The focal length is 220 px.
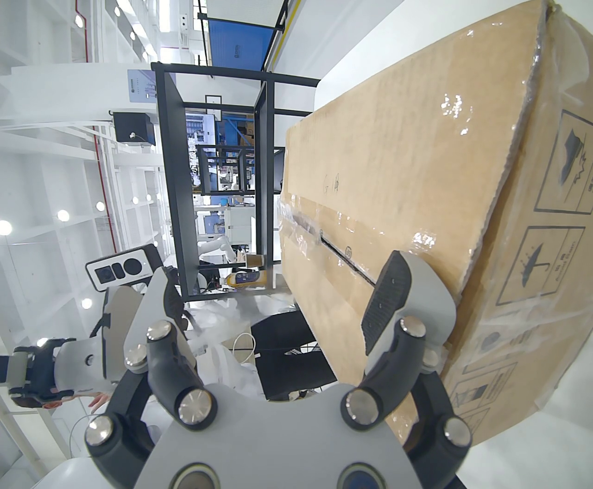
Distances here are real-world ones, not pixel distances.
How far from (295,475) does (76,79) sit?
431.4cm

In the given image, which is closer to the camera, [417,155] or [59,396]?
[417,155]

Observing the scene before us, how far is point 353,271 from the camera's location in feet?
0.52

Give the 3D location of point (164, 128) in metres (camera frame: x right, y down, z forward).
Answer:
(-0.391, -0.354, 0.671)

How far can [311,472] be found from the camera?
0.04 metres

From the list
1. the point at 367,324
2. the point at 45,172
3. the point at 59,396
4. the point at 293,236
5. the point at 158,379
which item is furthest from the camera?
the point at 45,172

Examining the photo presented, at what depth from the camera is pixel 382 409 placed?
5.5cm

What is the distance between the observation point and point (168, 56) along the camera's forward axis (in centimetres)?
395.8

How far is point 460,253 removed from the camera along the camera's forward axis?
83 millimetres

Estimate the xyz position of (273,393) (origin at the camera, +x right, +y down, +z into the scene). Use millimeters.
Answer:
(-57, 478, 715)

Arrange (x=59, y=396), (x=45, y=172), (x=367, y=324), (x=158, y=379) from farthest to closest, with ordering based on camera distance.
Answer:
(x=45, y=172) → (x=59, y=396) → (x=367, y=324) → (x=158, y=379)

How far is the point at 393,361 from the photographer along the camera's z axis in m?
0.07

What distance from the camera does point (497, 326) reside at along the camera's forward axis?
0.09m

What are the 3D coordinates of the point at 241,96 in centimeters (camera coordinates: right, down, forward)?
(-75.4, -220.9, 326.9)

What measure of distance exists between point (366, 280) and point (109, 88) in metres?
4.09

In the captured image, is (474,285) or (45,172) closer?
(474,285)

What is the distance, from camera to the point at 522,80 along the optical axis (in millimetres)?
61

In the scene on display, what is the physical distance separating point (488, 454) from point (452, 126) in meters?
0.34

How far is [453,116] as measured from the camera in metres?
0.08

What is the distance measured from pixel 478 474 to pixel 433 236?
336 millimetres

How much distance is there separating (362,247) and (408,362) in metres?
0.09

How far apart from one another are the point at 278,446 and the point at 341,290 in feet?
0.46

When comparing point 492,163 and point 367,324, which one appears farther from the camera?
point 367,324
